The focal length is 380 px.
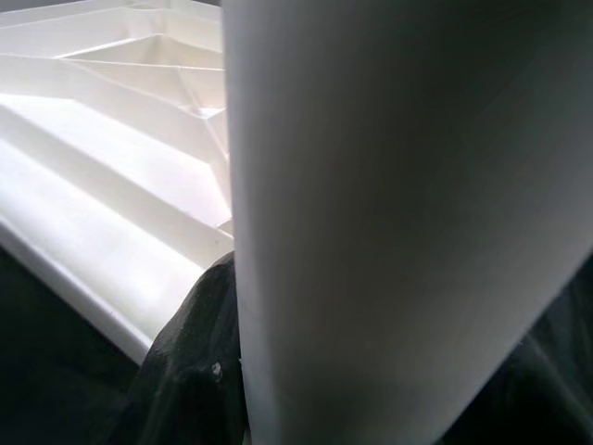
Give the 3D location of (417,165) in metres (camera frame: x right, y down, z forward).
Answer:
(0.017, -0.007, 0.051)

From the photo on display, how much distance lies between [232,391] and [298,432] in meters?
0.014

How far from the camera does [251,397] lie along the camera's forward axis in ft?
0.213

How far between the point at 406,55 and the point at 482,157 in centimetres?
1.7

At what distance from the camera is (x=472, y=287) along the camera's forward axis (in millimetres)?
61

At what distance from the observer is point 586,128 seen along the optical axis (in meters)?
0.052

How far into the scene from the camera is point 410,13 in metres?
0.044

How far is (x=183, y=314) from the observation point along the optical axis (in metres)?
0.065

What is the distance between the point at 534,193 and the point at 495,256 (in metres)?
0.011

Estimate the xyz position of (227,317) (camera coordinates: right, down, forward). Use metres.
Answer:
(-0.012, 0.017, 0.064)

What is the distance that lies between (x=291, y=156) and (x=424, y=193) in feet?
0.064

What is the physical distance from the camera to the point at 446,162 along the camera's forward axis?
0.051m

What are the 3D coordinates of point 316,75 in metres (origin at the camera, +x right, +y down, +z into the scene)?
(0.002, -0.017, 0.046)

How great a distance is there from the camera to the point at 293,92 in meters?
0.046

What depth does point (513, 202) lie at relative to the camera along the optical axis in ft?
0.181

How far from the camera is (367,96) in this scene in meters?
0.049
